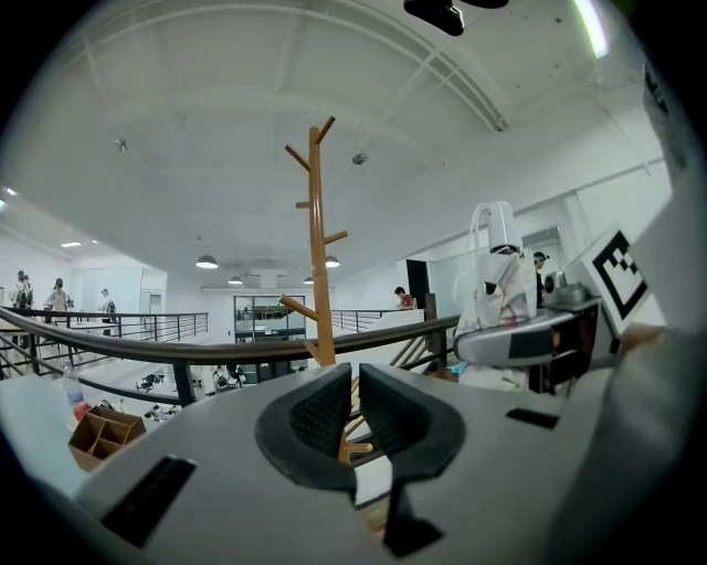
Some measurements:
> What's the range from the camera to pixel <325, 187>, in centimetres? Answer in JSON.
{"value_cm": 311.0}
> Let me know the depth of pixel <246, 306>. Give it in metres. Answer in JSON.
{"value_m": 6.158}
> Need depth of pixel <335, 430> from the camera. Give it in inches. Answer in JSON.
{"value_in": 3.2}
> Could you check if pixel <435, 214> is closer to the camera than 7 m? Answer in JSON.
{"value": true}
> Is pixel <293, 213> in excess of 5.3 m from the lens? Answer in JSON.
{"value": false}
